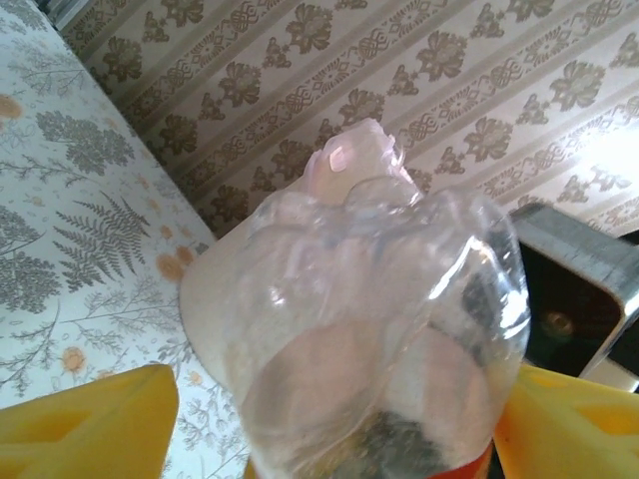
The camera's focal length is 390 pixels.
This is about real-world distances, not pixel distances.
the spot at (x=618, y=62) → the spot at (x=557, y=384) length	64.0 cm
sensor-to-spot at (x=557, y=384) distance	7.7 cm
extra depth of the spot at (x=107, y=66) over the spot at (x=70, y=62)	9.5 cm
nearer item, the spot at (x=578, y=273) vs the spot at (x=598, y=129)	the spot at (x=578, y=273)
depth of the spot at (x=236, y=174)	65.7 cm
the spot at (x=107, y=66) distance from the spot at (x=578, y=273)	72.8 cm
the spot at (x=618, y=62) depth value	53.0 cm
